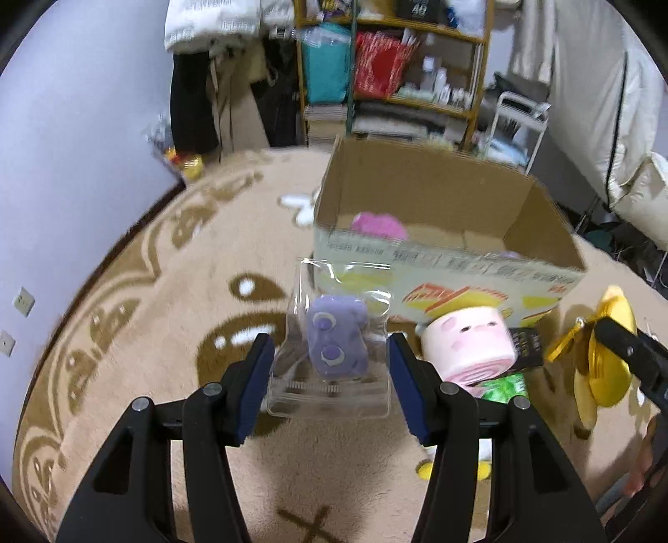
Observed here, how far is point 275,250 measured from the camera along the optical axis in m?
0.29

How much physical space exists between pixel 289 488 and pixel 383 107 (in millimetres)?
1122

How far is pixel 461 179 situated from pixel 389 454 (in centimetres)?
28.2

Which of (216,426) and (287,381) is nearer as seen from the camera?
(216,426)

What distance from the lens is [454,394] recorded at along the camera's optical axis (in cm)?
6.8

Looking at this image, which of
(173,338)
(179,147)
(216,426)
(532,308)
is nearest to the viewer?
(216,426)

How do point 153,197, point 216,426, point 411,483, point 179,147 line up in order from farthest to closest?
point 153,197 → point 179,147 → point 411,483 → point 216,426

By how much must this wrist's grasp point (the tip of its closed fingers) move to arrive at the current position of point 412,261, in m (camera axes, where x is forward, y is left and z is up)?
(0.032, -0.054, 0.042)

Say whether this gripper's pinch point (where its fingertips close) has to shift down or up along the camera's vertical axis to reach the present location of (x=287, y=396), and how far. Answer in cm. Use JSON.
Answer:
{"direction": "down", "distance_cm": 2.4}

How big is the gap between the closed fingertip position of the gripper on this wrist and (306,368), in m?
0.02

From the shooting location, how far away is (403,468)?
0.16 m

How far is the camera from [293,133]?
3.325 feet

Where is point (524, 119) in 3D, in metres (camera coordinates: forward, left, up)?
(0.527, -0.609, 0.483)

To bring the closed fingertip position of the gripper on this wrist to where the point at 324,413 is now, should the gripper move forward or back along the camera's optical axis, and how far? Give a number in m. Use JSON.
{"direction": "back", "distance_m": 0.020}

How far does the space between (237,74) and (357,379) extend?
107.7cm

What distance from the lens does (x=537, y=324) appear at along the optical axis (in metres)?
0.23

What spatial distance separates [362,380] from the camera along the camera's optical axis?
0.11 metres

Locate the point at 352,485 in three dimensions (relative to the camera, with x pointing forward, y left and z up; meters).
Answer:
(0.151, -0.017, -0.168)

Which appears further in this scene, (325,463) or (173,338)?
(173,338)

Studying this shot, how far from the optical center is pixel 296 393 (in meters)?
0.11

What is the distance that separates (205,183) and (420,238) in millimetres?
397

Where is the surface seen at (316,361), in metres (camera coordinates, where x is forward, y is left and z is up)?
(0.113, 0.007, -0.041)

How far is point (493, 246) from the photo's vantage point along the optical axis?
29.6 centimetres

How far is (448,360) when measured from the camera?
17.2 centimetres

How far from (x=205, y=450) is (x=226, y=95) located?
1.09 meters

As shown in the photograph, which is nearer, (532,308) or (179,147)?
(532,308)

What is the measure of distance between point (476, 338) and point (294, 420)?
0.522ft
